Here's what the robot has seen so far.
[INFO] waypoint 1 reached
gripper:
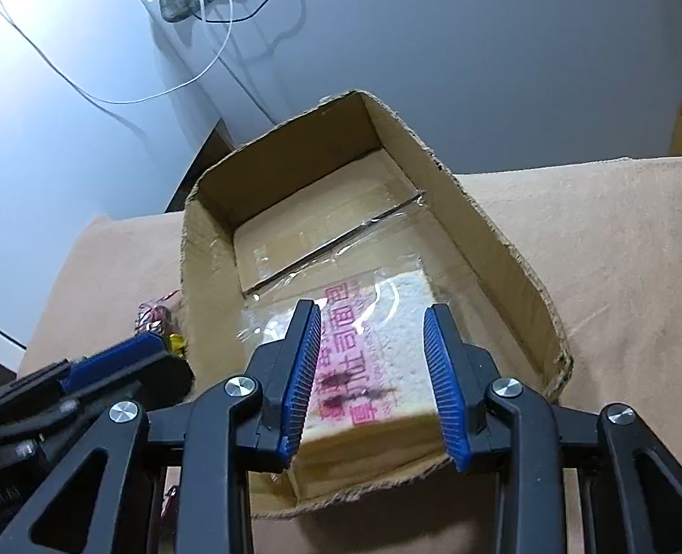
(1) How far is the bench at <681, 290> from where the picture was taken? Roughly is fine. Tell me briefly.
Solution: Looks like 163 mm.
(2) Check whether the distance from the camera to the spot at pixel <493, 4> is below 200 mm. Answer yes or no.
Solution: no
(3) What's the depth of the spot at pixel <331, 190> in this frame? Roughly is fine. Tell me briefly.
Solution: About 317 mm.
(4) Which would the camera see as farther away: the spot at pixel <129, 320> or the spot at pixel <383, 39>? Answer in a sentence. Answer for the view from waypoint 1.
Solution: My answer is the spot at pixel <383, 39>.
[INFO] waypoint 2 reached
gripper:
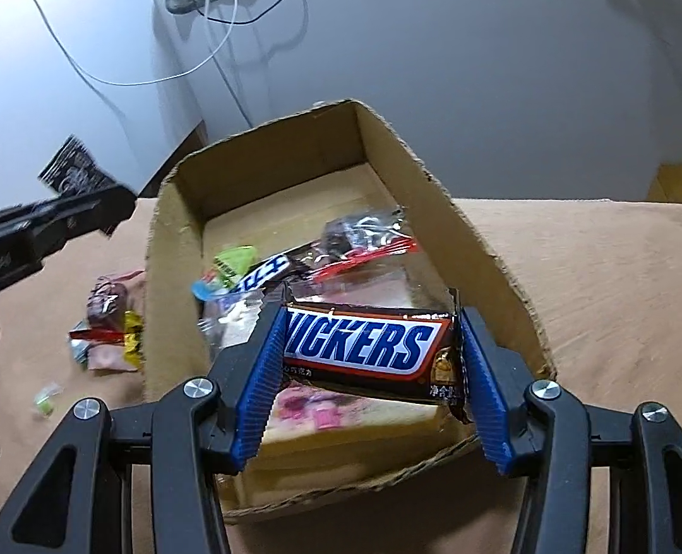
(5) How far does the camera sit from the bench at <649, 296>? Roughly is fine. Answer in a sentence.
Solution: It's roughly 187 mm from the lens.
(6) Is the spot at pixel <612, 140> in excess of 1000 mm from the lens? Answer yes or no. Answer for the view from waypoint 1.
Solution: no
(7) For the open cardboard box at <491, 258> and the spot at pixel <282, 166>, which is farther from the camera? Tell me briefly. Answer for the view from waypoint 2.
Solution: The spot at pixel <282, 166>.
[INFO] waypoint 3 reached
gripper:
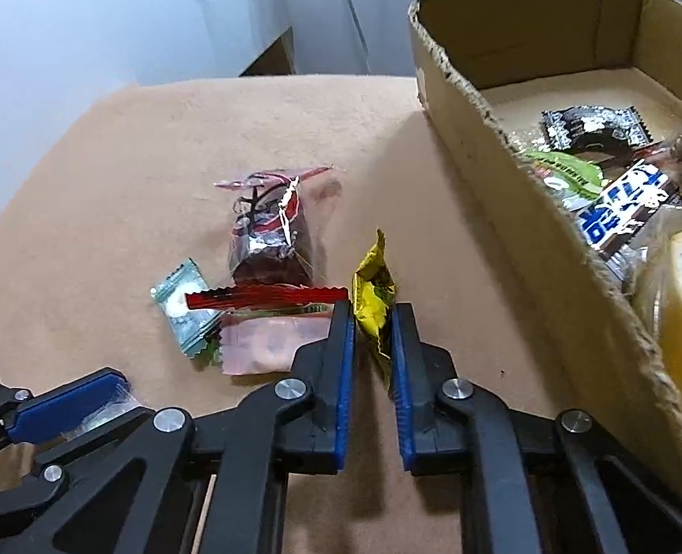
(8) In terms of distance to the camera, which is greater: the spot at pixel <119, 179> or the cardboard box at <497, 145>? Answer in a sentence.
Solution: The more distant is the spot at pixel <119, 179>.
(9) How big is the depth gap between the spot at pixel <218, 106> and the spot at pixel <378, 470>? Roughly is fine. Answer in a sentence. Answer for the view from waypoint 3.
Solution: My estimate is 127 mm.
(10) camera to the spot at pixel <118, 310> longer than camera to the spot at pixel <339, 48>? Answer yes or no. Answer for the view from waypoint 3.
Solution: no
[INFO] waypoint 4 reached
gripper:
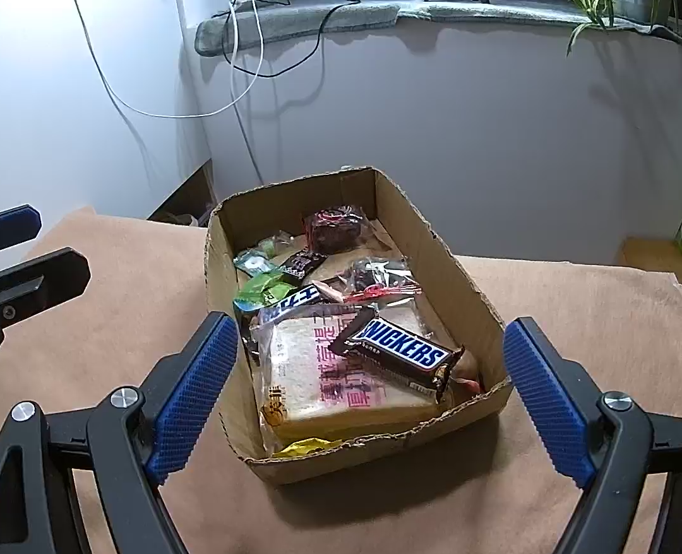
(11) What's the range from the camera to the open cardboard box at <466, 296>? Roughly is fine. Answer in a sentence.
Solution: The camera is 256 mm from the open cardboard box at <466, 296>.
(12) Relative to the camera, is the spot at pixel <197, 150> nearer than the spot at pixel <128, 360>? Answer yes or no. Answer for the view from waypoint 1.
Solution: no
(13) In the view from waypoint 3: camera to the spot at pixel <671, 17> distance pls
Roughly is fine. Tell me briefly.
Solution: 122 mm, roughly.
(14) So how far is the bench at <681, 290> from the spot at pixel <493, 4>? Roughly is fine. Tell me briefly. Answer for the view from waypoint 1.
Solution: approx 508 mm
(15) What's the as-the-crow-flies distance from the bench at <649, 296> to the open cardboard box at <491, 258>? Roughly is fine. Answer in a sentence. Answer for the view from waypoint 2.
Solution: The distance is about 128 mm.
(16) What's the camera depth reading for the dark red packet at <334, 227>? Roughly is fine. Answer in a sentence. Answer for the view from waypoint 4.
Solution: It's 359 mm away.
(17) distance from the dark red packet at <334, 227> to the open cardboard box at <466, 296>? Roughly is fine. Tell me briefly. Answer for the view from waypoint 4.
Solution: Straight line: 151 mm.
